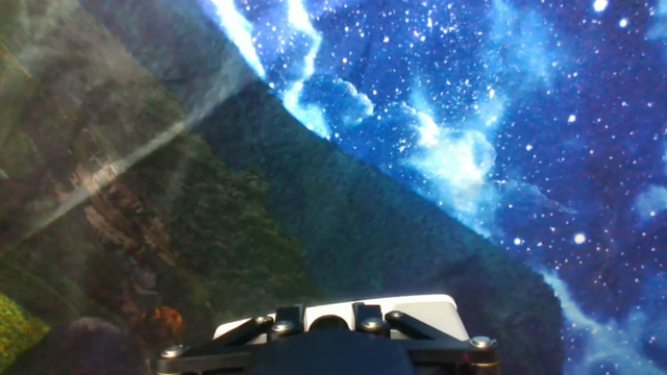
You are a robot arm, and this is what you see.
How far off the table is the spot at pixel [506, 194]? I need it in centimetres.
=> 0.0
